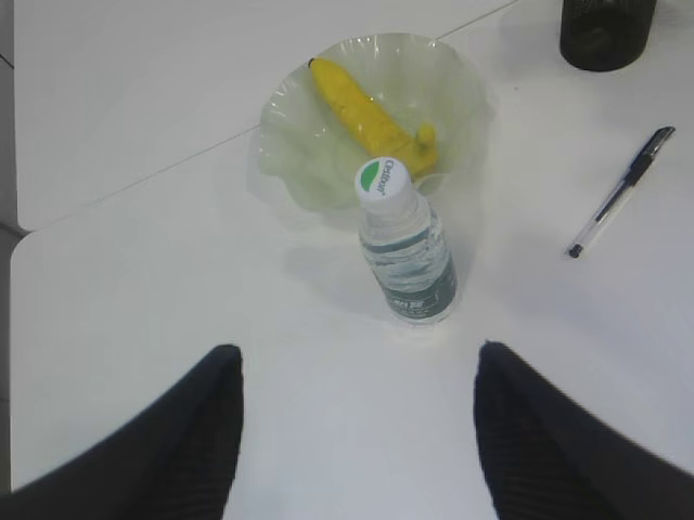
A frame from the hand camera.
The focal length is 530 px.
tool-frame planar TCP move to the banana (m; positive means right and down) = (+0.009, -0.001)
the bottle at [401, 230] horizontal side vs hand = right
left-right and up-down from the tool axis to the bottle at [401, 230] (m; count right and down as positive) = (+0.029, +0.037)
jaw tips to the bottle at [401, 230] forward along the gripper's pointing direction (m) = 0.206
